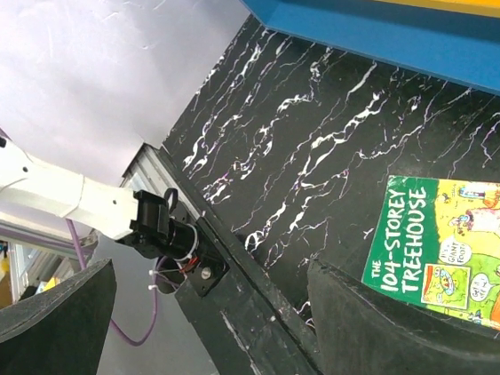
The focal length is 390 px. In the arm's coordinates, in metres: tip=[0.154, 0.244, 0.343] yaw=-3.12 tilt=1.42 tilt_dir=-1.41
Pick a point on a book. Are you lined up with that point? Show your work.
Book: at (480, 253)
Going straight down, the gripper lands at: (441, 354)
Error right in the image ~ 0.061 m
Error up in the image ~ 0.078 m
Image right, in the arm's axes = (cos(yaw), sin(yaw)) = (cos(-3.12), sin(-3.12)) = (-1.000, -0.022)
Image up, in the arm's axes = (-sin(yaw), cos(yaw)) = (0.022, -1.000)
Move = error right * image right + error up * image up = 0.061 * (-1.000, -0.022) + 0.078 * (0.022, -1.000) = (-0.059, -0.079) m
New position = tip + move = (0.154, 0.244) + (-0.059, -0.079) = (0.095, 0.165) m
Length of the move = sqrt((-0.059)**2 + (-0.079)**2) = 0.099 m
Lined up (within 0.02 m)? 0.099 >= 0.02, so no
